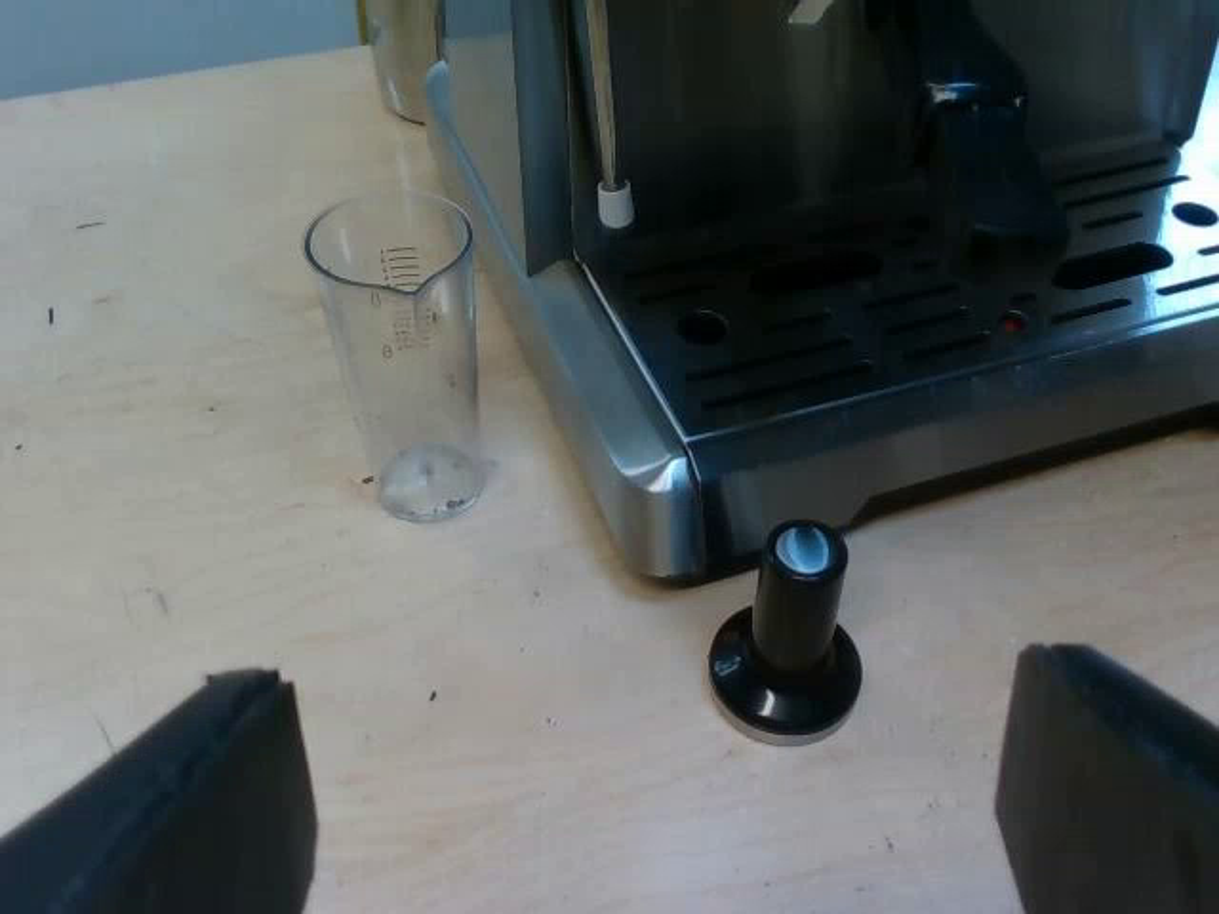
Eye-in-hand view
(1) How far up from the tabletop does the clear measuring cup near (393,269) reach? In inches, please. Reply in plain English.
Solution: In this pose, the height of the clear measuring cup near (393,269) is 4.4 in.
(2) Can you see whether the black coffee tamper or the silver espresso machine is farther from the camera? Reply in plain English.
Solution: Ranking the black coffee tamper and the silver espresso machine by depth, the farther comes out as the silver espresso machine.
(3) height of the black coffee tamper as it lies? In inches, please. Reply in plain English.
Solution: The black coffee tamper stands 2.8 in high.
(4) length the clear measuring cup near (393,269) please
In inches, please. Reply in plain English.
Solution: The real-world length of the clear measuring cup near (393,269) comes to approximately 4.7 in.
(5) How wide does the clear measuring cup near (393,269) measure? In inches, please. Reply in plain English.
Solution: The width across the clear measuring cup near (393,269) works out to 1.8 in.
